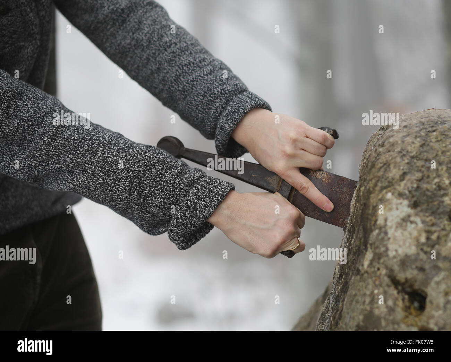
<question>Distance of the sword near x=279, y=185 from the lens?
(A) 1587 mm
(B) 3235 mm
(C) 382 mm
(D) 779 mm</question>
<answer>D</answer>
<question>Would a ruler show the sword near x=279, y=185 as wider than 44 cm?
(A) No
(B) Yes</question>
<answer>A</answer>
